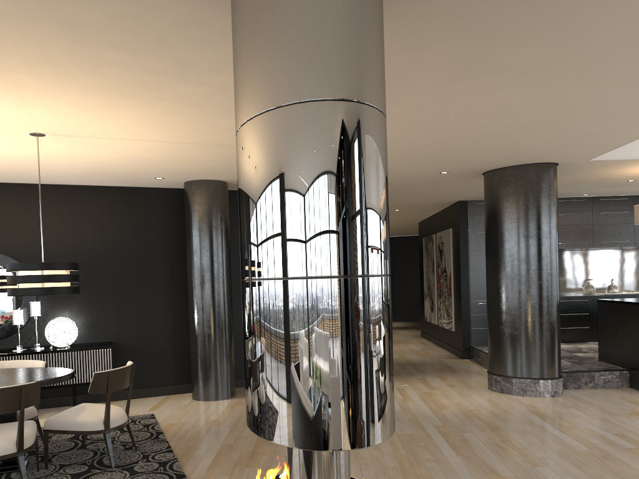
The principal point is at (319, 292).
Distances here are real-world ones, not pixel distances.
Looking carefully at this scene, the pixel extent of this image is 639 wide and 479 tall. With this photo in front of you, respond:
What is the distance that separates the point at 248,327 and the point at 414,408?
4348 millimetres

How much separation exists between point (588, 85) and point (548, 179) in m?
2.77

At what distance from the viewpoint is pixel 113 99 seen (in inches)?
147

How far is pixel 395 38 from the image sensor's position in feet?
9.54

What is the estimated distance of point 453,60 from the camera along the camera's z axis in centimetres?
323

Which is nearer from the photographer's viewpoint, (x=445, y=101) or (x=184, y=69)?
(x=184, y=69)

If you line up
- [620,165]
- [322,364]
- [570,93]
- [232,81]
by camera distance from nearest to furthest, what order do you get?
1. [322,364]
2. [232,81]
3. [570,93]
4. [620,165]

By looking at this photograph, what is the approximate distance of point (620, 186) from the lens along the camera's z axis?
8.40m

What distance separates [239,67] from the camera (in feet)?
6.92

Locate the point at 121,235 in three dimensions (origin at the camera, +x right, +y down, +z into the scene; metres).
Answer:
(-2.53, -0.73, 7.04)

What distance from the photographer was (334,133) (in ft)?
6.05

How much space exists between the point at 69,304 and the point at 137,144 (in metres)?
2.79

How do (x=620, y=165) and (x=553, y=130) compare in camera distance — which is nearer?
(x=553, y=130)

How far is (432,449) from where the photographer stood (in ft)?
15.3

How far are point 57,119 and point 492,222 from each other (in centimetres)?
489

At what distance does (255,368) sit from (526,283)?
5166 millimetres

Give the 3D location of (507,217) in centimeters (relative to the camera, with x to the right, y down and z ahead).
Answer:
(224, -90, 659)

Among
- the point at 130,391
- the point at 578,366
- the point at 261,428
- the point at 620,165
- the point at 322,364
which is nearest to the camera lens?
the point at 322,364

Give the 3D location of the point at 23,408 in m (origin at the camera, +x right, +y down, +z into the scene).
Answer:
(-2.09, 0.82, 3.90)

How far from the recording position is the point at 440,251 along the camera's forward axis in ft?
35.5

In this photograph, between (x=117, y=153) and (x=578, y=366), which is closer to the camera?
(x=117, y=153)

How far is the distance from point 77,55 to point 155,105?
0.90m

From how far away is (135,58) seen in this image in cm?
306
